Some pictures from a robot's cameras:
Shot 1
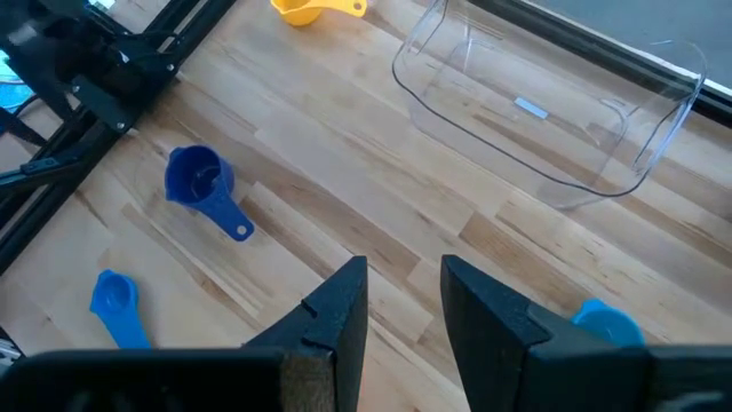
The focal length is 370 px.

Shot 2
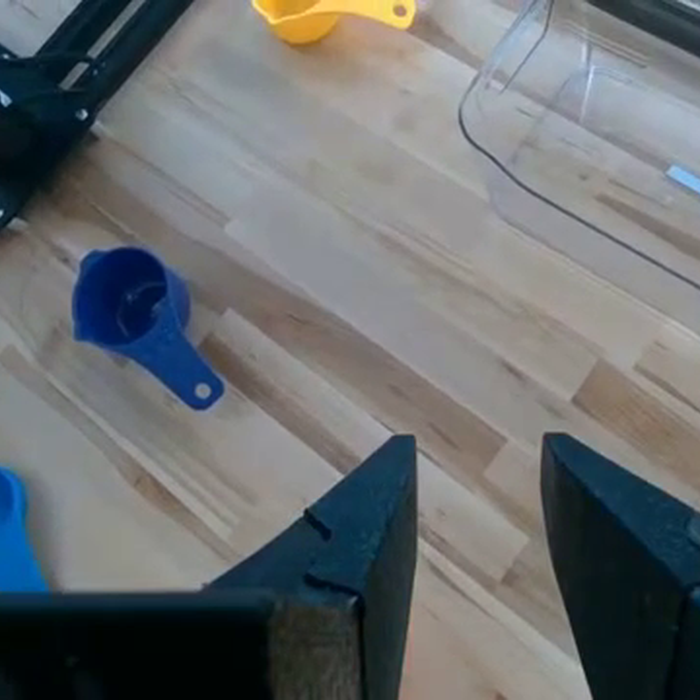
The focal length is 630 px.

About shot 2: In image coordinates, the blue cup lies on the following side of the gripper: left.
